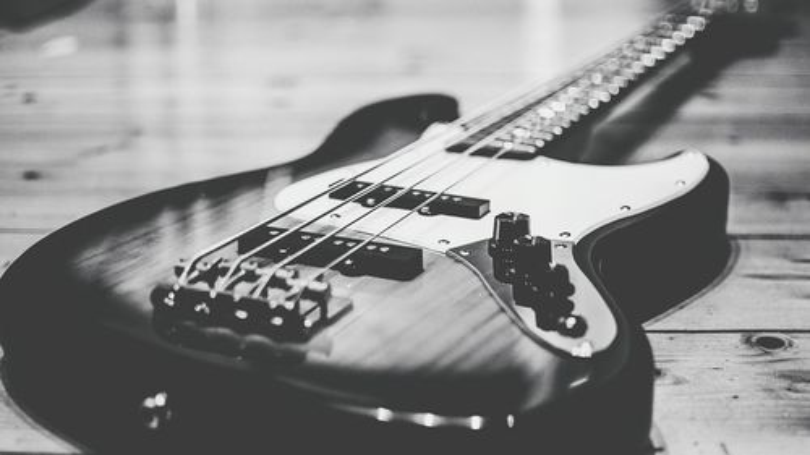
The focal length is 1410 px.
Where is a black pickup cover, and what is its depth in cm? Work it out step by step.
Pixel: (334, 248)
Edge pixels: (240, 238), (423, 266)
Size in the image = √((423 - 240)² + (266 - 238)²) = 185 px
Real size ≈ 8.2 cm
Distance = focal length × real size / size in the image = 1410 × 8.2 / 185 = 62.5 cm
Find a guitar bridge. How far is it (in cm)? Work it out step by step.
Pixel: (245, 306)
Edge pixels: (154, 308), (350, 305)
Size in the image = √((350 - 154)² + (308 - 305)²) = 196 px
Real size ≈ 8.0 cm
Distance = focal length × real size / size in the image = 1410 × 8.0 / 196 = 57.6 cm
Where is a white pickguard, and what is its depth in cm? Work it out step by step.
Pixel: (512, 190)
Edge pixels: (279, 193), (690, 190)
Size in the image = √((690 - 279)² + (193 - 190)²) = 411 px
Real size ≈ 21.1 cm
Distance = focal length × real size / size in the image = 1410 × 21.1 / 411 = 72.4 cm
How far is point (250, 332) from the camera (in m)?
0.569
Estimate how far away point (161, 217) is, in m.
0.676
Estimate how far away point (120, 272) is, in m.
0.618
